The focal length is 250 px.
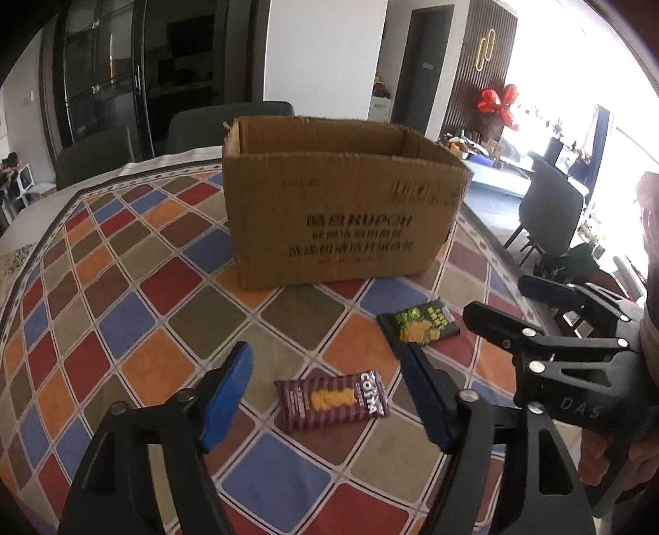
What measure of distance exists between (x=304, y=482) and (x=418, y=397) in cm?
13.9

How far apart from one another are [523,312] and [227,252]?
1.399ft

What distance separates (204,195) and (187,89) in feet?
10.008

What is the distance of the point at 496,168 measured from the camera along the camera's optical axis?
6.602ft

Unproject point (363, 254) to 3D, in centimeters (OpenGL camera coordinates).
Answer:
(3.7, 2.6, -25.8)

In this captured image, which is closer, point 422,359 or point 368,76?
point 422,359

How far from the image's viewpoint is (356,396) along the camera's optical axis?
0.198 m

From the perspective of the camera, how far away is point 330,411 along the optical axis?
18.6 cm

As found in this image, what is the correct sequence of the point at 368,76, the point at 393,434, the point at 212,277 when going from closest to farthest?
1. the point at 393,434
2. the point at 212,277
3. the point at 368,76

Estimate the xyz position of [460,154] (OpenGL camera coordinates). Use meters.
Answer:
(1.200, 1.130, -1.840)

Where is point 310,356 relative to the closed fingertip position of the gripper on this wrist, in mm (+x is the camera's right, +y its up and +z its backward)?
(-15, -36, -96)

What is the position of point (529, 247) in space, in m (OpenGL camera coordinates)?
(1.812, 0.294, -1.720)

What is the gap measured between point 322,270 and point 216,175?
0.346m

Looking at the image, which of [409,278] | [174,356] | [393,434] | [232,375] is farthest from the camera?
[409,278]

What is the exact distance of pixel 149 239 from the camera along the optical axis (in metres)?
0.306

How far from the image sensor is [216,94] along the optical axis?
113.8cm

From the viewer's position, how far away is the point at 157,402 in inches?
6.77

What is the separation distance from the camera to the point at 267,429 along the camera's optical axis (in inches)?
6.99

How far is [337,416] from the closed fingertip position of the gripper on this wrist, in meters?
0.094

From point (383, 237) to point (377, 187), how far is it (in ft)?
0.195

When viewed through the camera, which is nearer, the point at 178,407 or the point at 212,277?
the point at 178,407

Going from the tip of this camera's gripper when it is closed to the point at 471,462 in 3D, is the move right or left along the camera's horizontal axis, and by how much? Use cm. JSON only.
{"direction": "right", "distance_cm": 3.8}

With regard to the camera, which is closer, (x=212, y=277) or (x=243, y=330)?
(x=243, y=330)

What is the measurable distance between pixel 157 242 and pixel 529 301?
57.2 cm

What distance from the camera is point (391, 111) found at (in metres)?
2.834

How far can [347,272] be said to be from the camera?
0.274 meters

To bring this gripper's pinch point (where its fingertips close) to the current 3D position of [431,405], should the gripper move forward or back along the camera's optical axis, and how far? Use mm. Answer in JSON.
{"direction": "back", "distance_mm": 55}
